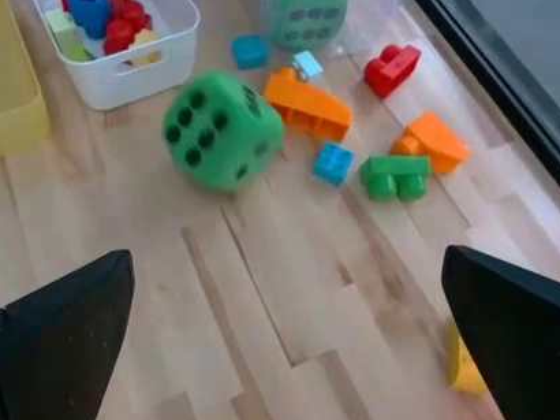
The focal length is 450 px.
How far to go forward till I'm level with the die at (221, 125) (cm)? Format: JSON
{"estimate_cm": 26.6}
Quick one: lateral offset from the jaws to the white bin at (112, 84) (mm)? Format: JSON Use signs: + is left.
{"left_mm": 152}
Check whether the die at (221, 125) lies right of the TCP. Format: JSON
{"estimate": false}
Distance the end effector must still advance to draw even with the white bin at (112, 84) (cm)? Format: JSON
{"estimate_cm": 34.8}
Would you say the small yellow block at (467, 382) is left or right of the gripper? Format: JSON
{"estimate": "right"}
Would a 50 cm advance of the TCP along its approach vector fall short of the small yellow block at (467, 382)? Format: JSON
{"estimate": false}
